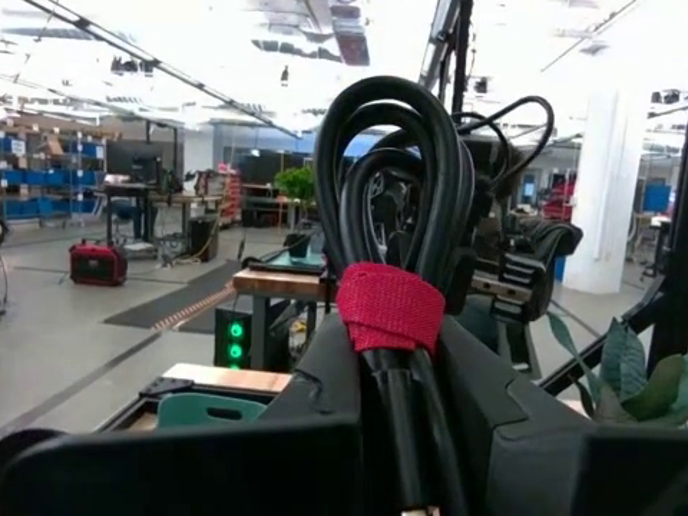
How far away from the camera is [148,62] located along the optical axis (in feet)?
16.641

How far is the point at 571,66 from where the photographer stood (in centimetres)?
461.5

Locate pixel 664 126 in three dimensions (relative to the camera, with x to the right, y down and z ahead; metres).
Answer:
(3.372, -1.380, 4.691)

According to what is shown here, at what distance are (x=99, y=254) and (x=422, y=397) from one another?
16.048 feet

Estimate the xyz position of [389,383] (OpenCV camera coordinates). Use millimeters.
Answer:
(8, 23, 86)

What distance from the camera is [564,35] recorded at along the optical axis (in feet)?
14.648

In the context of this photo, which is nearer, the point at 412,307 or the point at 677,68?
the point at 412,307

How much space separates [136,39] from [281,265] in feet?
14.218

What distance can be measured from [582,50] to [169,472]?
5.528 m

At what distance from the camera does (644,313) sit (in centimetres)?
58.2

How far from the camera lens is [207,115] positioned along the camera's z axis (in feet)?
17.716

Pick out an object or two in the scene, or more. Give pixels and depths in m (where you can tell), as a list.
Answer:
- black coiled USB-C cable (392, 159)
- red strap (390, 307): 0.093 m

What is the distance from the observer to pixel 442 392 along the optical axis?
86 mm

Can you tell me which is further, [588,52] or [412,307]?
[588,52]

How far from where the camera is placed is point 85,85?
521.5cm

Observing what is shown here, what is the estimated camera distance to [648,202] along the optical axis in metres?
4.859

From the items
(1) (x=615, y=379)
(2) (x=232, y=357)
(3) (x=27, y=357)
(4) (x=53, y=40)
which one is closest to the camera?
(1) (x=615, y=379)

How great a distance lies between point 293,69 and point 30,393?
4.124 metres
